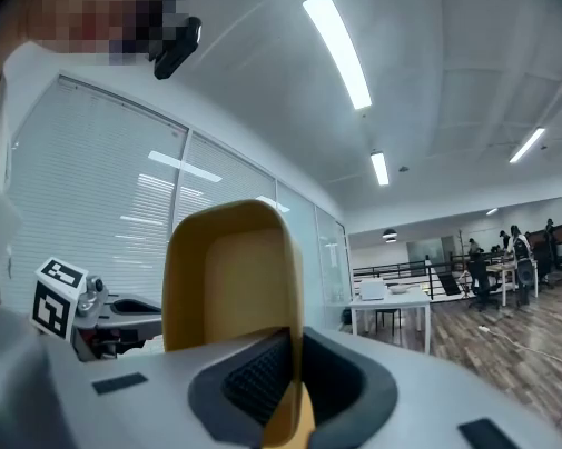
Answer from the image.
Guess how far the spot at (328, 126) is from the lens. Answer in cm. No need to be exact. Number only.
279
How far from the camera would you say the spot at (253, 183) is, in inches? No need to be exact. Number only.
68
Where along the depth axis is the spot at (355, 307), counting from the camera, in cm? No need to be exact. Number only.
185
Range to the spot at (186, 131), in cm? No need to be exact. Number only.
120
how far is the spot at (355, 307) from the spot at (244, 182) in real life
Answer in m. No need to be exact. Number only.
1.97
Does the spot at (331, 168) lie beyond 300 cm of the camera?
Yes.
